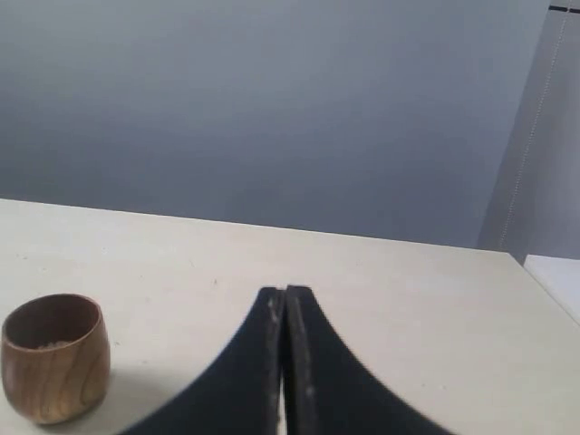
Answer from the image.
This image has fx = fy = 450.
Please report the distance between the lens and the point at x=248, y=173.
The point at x=248, y=173 sits about 93.6 cm away.
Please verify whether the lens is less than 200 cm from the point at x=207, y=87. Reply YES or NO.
YES
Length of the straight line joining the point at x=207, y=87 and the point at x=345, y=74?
They're about 26.8 cm apart.
